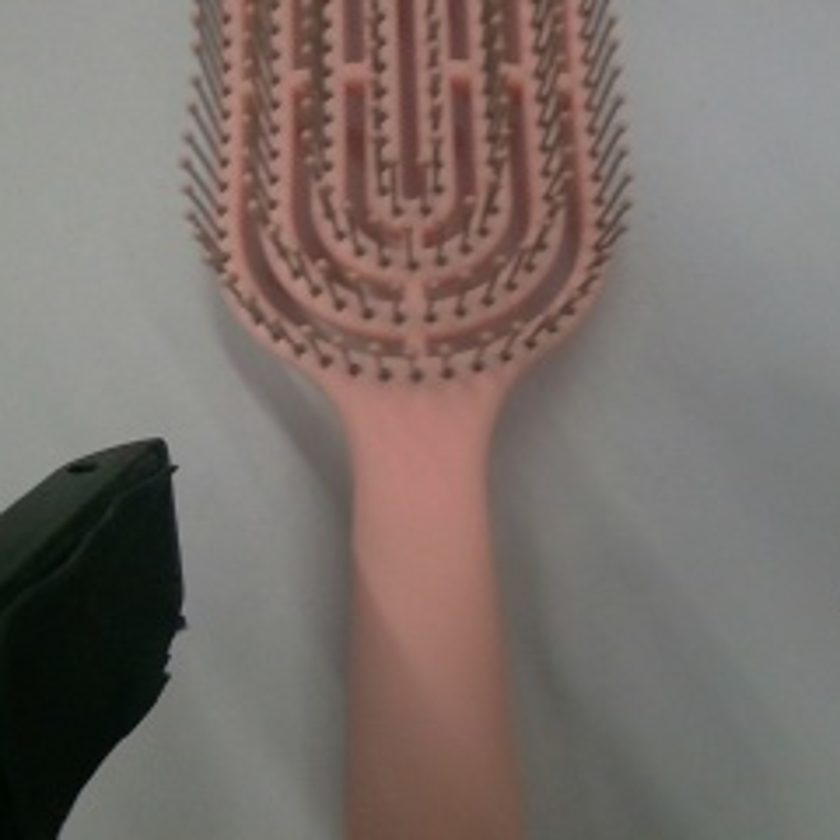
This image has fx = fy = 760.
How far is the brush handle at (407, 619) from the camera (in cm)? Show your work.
Actual size ≈ 2.1 cm
Endpoints: (355, 619), (498, 619)
Size in pixels = 498 - 355 = 143 px
Depth = focal length × actual size / size in pixels = 760 × 2.1 / 143 = 11.2 cm
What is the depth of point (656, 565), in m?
0.132
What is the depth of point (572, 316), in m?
0.122
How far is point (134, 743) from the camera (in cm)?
12.8
